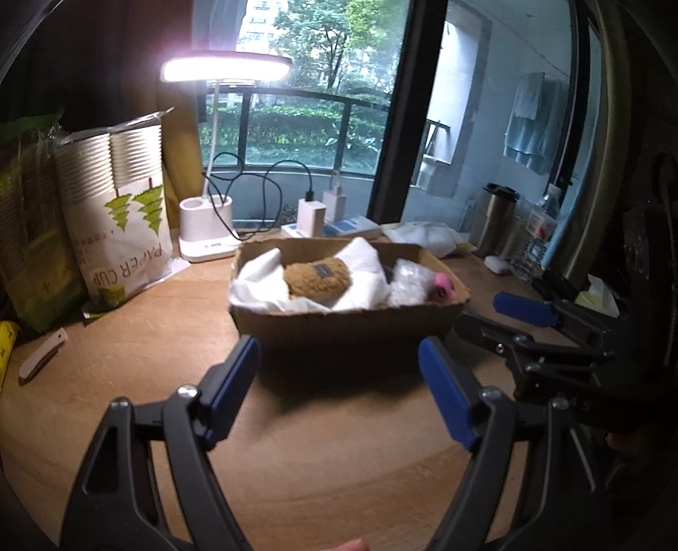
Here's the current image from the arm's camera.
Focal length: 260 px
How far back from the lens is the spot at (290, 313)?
8.4 inches
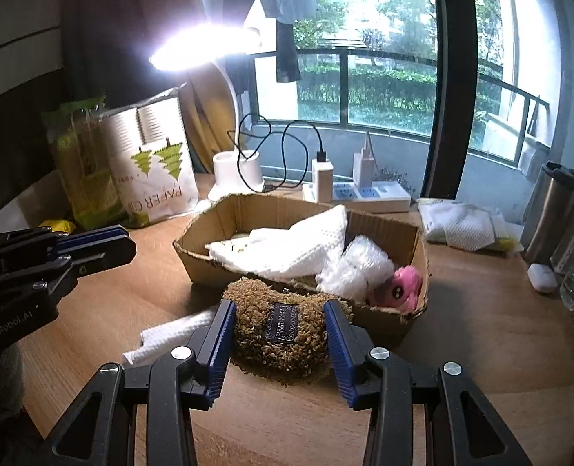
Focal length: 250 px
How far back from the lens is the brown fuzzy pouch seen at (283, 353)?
4.0 inches
